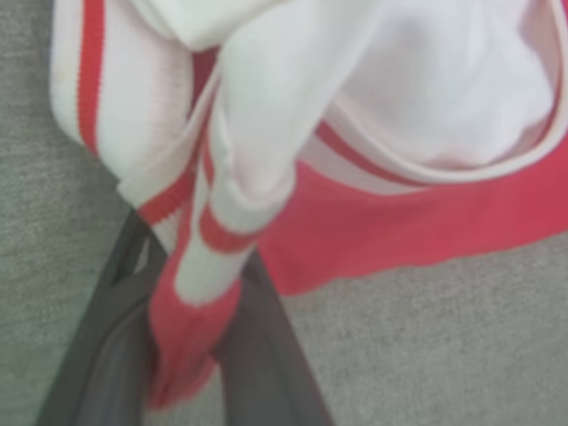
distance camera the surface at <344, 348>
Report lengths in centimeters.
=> 14.5 centimeters
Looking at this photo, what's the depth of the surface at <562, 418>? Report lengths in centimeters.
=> 19.2 centimeters
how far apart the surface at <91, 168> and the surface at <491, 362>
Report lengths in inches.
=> 5.1 inches
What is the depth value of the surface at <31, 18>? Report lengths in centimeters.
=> 10.2 centimeters
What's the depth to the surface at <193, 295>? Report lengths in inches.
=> 2.7 inches
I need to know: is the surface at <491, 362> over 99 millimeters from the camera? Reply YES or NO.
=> YES
